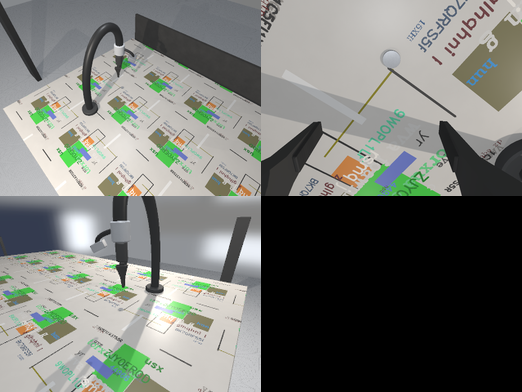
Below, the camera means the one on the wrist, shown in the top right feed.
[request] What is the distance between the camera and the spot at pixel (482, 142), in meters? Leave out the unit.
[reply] 0.279
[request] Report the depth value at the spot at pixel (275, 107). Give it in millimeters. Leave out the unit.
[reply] 247
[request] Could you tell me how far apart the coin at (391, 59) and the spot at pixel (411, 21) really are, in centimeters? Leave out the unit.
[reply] 4.5
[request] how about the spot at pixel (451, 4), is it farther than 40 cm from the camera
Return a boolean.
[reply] false
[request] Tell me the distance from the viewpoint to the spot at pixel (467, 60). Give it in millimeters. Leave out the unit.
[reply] 229
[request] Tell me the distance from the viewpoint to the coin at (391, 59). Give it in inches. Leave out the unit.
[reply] 8.8
